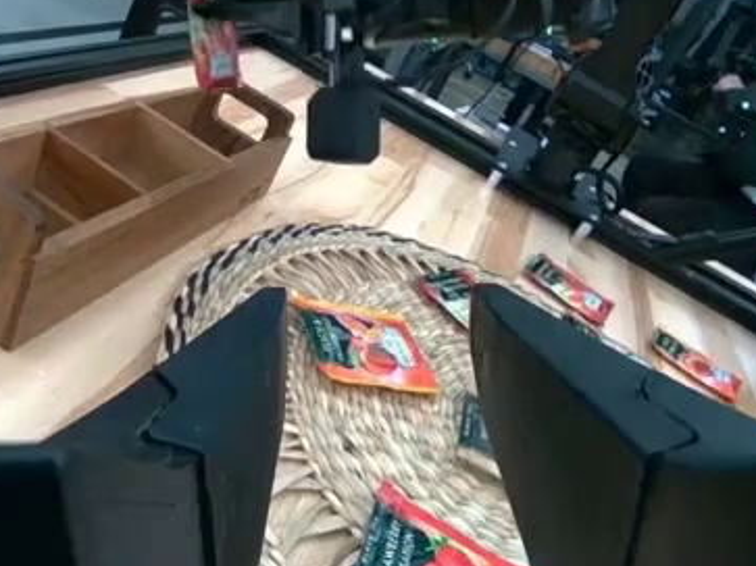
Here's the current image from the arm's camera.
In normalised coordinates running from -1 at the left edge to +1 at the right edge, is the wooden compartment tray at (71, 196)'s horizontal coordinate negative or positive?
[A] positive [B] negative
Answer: [B] negative
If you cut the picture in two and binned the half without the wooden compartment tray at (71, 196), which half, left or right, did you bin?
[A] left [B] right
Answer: [B] right
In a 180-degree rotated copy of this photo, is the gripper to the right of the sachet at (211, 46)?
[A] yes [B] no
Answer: [B] no
